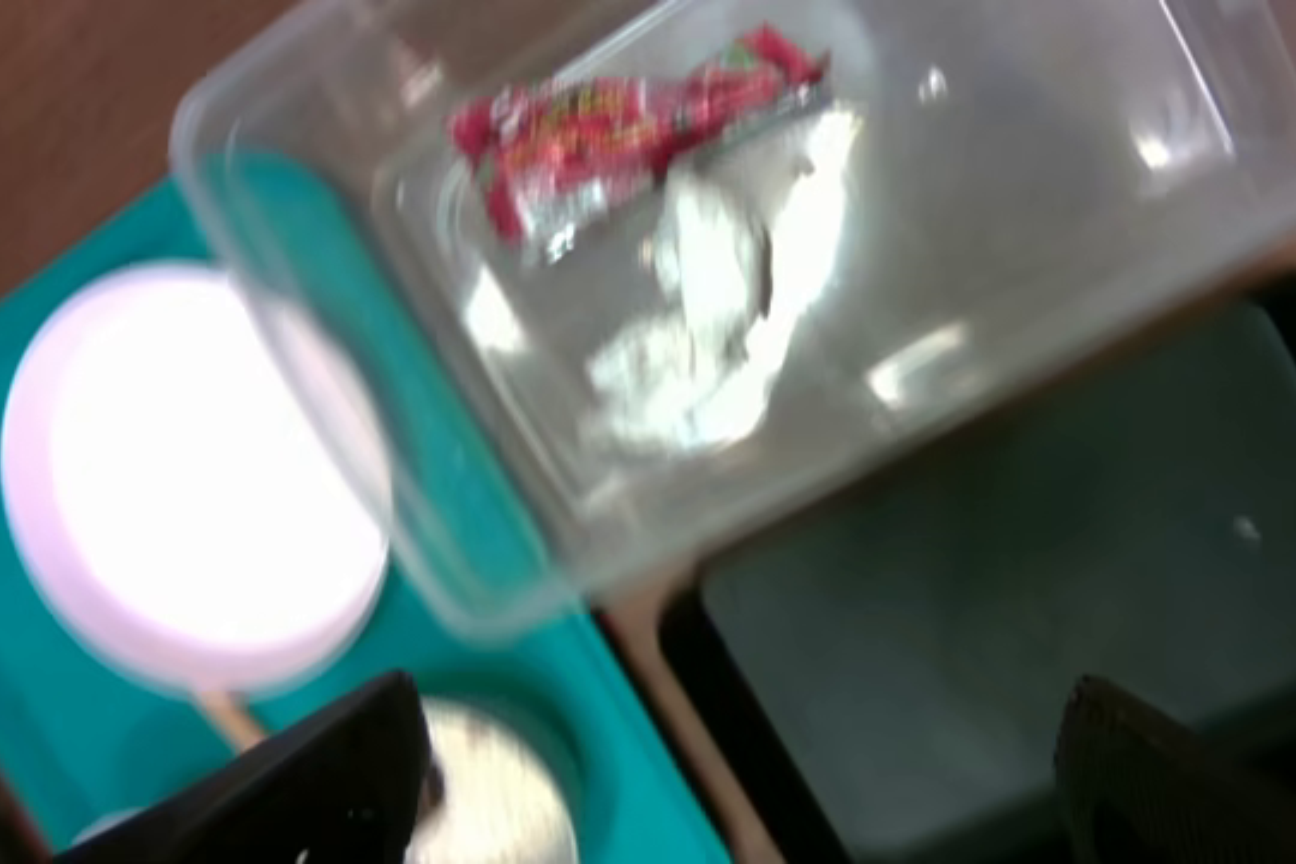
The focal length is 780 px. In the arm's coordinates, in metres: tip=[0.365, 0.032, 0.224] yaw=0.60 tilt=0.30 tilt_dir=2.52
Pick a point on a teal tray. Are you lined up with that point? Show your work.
Teal tray: pixel (97, 742)
Going straight down, the gripper lands at: (800, 435)
Gap right in the picture: about -0.346 m
Gap up in the picture: about -0.164 m
Picture right, in the arm's axes = (cos(yaw), sin(yaw)) = (cos(0.60), sin(0.60)) = (0.825, 0.565)
Picture up, in the arm's axes = (-sin(yaw), cos(yaw)) = (-0.565, 0.825)
Move = gap right * picture right + gap up * picture up = -0.346 * (0.825, 0.565) + (-0.164) * (-0.565, 0.825) = (-0.193, -0.331) m
Target = tip + move = (0.365, 0.032) + (-0.193, -0.331) = (0.172, -0.299) m
Distance to move = sqrt((-0.193)^2 + (-0.331)^2) = 0.383 m
Lined up (within 0.02 m)? 0.383 >= 0.02, so no
